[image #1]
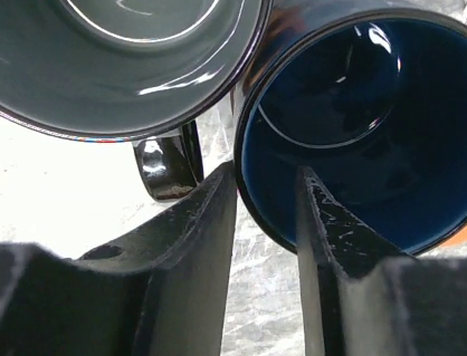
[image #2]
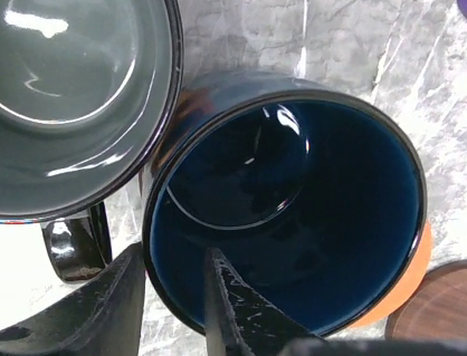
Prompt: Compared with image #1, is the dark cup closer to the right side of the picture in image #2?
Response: no

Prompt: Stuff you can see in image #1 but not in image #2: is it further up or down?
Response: down

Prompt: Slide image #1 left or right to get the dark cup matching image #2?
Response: left

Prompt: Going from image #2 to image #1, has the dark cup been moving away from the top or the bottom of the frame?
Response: the bottom

